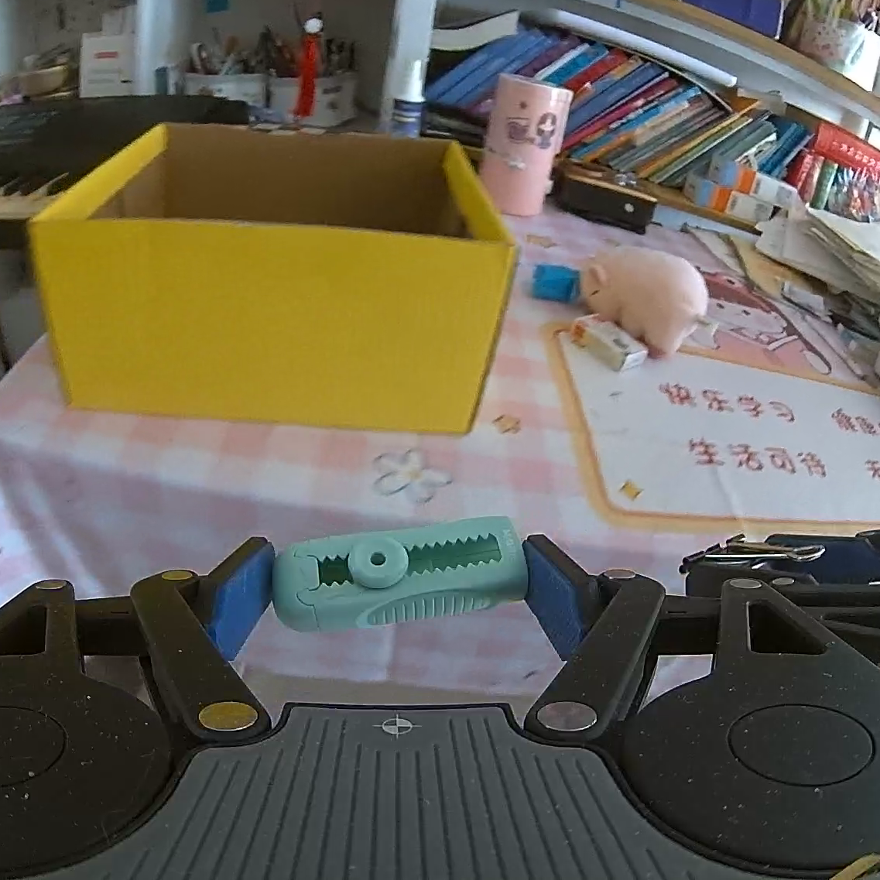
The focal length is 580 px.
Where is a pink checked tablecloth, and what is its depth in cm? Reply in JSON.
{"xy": [212, 470], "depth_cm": 28.1}
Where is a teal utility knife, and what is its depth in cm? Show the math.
Location: (398, 583)
Opposite edges: (272, 592), (524, 560)
Apparent span = sqrt((524 - 272)^2 + (592 - 560)^2) = 254 px
Real span: about 5.9 cm
Depth = focal length * real span / apparent span = 580 * 5.9 / 254 = 13.5 cm
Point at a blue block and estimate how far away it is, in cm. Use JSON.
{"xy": [552, 282], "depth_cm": 46.8}
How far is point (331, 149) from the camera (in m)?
0.411
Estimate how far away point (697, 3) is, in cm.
56.5
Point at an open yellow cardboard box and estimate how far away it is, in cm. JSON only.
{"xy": [274, 316], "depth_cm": 26.8}
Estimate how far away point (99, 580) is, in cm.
35.1
